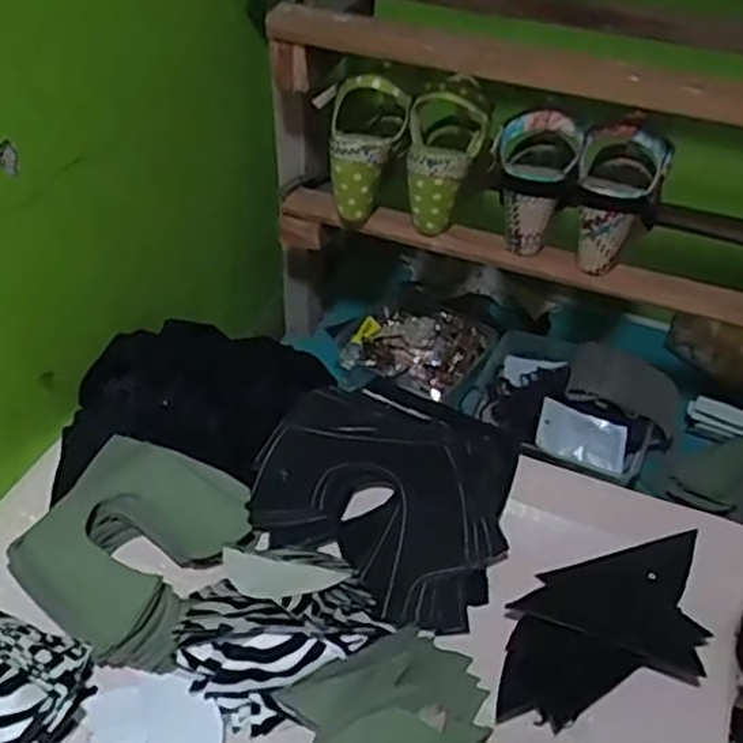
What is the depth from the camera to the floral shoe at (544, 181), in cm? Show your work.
Edges: (550, 107), (516, 254)
Physical size across the line of sight ≈ 14.7 cm
Apparent size = √((550 - 516)² + (254 - 107)²) = 151 px
Focal length ≈ 790 px
Depth = focal length · physical size / apparent size = 790 · 14.7 / 151 = 76.9 cm
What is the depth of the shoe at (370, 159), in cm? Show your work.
Edges: (377, 74), (351, 227)
Physical size across the line of sight ≈ 15.7 cm
Apparent size = √((377 - 351)² + (227 - 74)²) = 155 px
Depth = focal length · physical size / apparent size = 790 · 15.7 / 155 = 80.0 cm
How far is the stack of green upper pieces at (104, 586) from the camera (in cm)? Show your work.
Edges: (208, 465), (96, 660)
Physical size across the line of sight ≈ 17.8 cm
Apparent size = √((208 - 96)² + (660 - 465)²) = 225 px
Depth = focal length · physical size / apparent size = 790 · 17.8 / 225 = 62.5 cm
